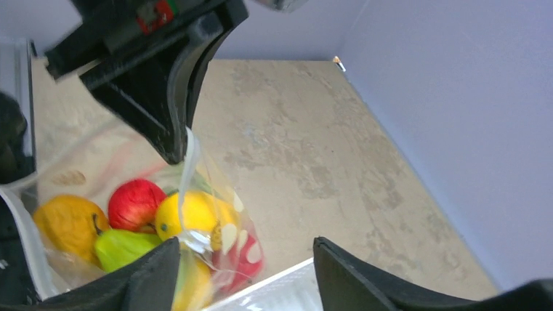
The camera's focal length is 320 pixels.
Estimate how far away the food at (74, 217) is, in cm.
30.9
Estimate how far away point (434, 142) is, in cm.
68.1
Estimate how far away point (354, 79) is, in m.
0.854
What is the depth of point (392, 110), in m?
0.764
